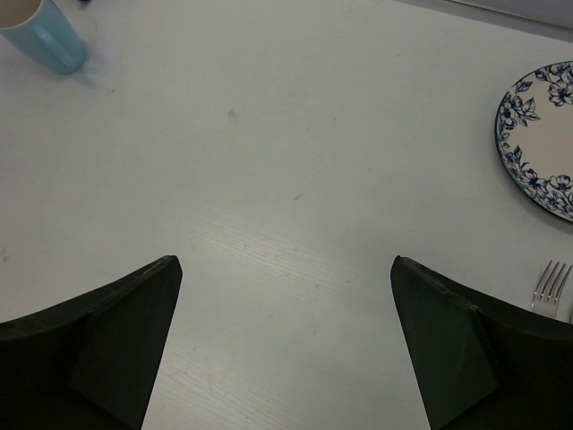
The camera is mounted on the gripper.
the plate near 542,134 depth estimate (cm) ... 41.9
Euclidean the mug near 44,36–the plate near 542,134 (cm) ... 64.3
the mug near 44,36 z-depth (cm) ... 45.9
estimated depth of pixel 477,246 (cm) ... 39.5
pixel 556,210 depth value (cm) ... 37.8
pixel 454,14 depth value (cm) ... 49.7
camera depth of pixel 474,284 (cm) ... 38.4
